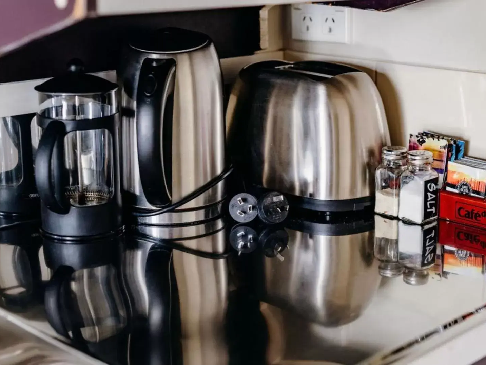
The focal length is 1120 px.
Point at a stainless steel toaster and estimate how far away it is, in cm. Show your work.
Pixel: (308, 132)
Edge pixels: (233, 88), (373, 171)
Size in pixels = √((373 − 233)² + (171 − 88)²) = 163 px
Physical size ≈ 21.1 cm
Distance from the camera = focal length × physical size / size in pixels = 1120 × 21.1 / 163 = 145.0 cm
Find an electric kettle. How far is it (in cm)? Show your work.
Pixel: (173, 128)
Edge pixels: (170, 28), (175, 224)
Size in pixels = √((175 − 170)² + (224 − 28)²) = 196 px
Physical size ≈ 24.1 cm
Distance from the camera = focal length × physical size / size in pixels = 1120 × 24.1 / 196 = 137.7 cm
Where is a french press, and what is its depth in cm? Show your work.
Pixel: (79, 155)
Edge pixels: (76, 59), (80, 236)
Size in pixels = √((80 − 76)² + (236 − 59)²) = 177 px
Physical size ≈ 21.5 cm
Distance from the camera = focal length × physical size / size in pixels = 1120 × 21.5 / 177 = 136.0 cm
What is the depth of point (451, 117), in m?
1.474
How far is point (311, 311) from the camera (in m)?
1.186
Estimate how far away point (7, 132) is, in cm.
140.5
